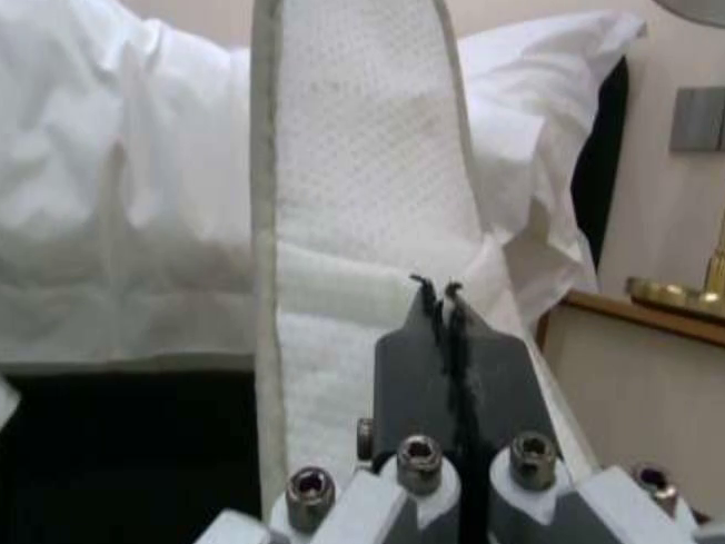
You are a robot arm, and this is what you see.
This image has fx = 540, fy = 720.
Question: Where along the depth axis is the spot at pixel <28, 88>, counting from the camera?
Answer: 14.5 inches

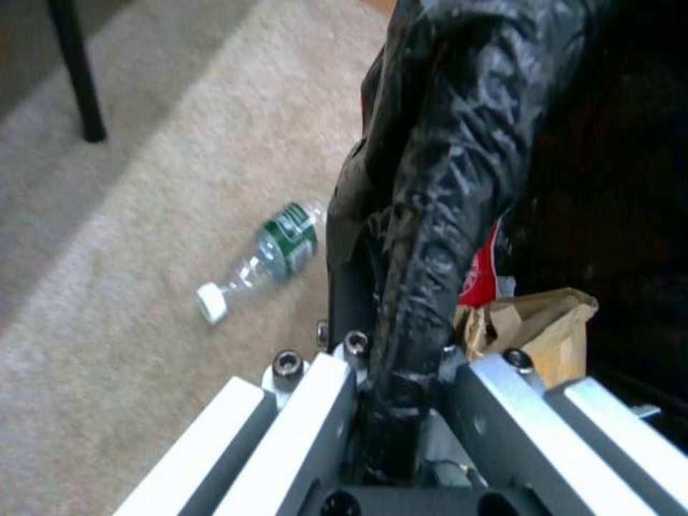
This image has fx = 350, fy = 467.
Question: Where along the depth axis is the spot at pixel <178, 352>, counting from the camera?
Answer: 15.0 inches

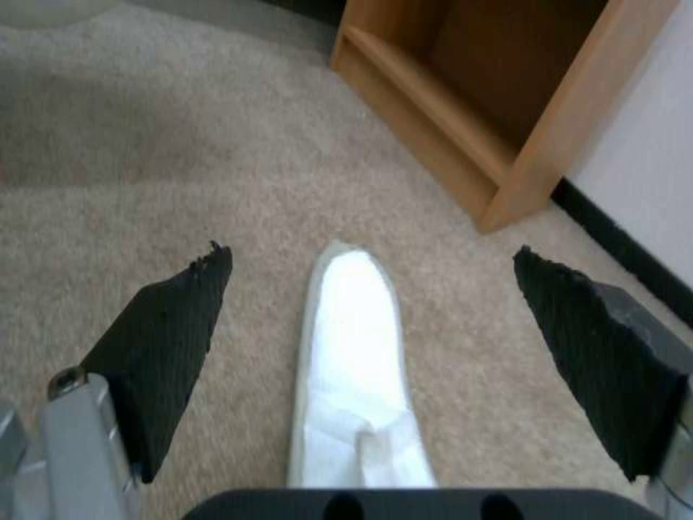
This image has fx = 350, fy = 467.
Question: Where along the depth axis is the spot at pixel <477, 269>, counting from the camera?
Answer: 17.9 inches

